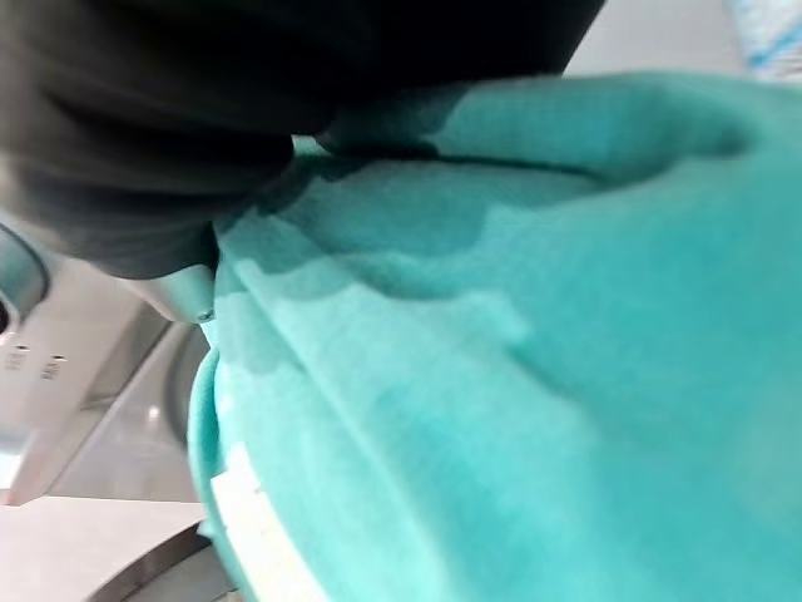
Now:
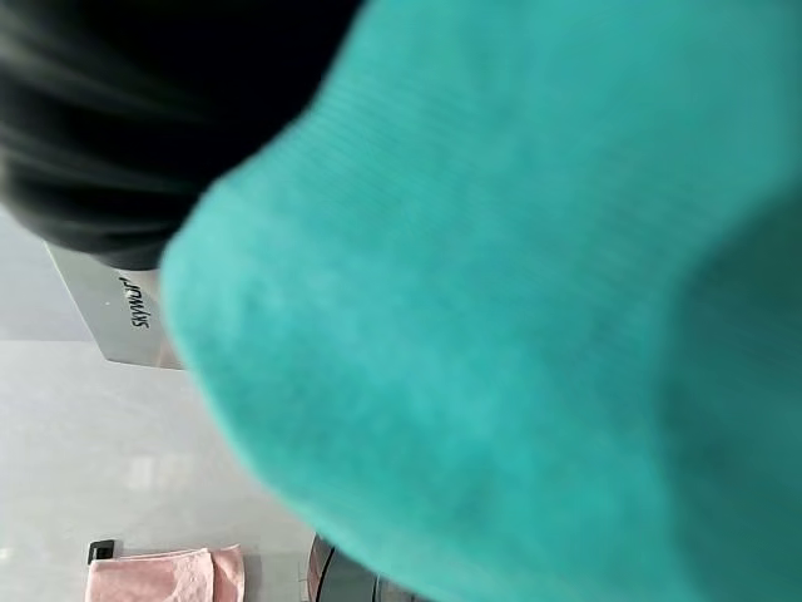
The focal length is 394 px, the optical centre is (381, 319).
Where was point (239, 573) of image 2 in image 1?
out of view
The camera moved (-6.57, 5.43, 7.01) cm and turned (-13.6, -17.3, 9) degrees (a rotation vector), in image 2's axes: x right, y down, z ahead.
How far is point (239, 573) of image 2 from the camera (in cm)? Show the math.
Same point in image 1: out of view, so can't triangulate
Depth by eye ≈ 100.0 cm
